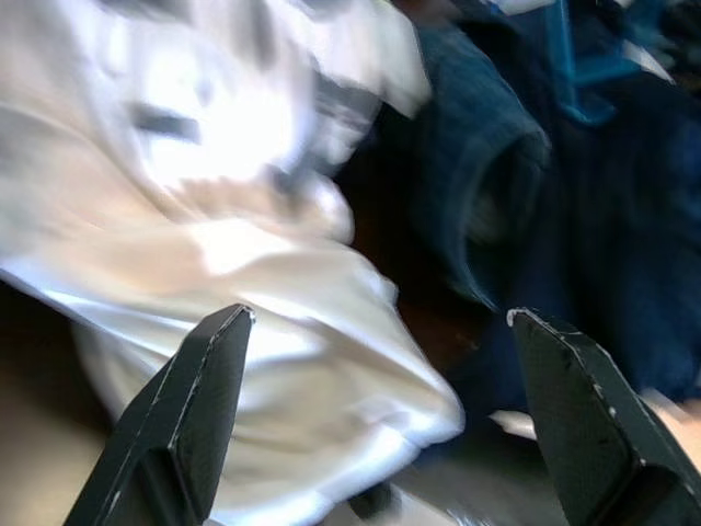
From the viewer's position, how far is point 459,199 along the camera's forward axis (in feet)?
0.81

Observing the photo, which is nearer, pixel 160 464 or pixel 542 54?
pixel 160 464

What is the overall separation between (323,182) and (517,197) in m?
0.12

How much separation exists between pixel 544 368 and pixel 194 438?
0.229 ft

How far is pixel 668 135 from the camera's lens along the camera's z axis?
262 millimetres

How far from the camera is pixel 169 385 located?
0.247 ft

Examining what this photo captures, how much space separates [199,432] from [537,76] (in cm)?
31.4

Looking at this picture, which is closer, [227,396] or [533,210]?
[227,396]

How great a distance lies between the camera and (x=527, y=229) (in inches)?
10.89

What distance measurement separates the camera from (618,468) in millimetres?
69

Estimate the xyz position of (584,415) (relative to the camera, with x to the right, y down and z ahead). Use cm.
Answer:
(4.1, 2.8, 7.8)

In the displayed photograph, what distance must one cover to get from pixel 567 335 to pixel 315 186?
0.577ft

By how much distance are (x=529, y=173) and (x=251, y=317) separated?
0.21 metres

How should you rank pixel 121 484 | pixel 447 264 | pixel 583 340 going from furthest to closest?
1. pixel 447 264
2. pixel 583 340
3. pixel 121 484

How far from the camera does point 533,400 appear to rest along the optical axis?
0.10 meters

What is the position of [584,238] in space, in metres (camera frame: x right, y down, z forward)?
(0.143, -0.014, 0.277)

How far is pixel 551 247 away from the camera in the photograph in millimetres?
277

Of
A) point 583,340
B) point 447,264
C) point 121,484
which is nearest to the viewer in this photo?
point 121,484

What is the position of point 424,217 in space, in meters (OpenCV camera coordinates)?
(0.041, -0.026, 0.266)

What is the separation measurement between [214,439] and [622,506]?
0.07m

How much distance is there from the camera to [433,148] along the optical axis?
0.25 metres

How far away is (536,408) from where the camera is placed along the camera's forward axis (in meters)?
0.10

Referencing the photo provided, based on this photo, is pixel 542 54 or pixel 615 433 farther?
pixel 542 54
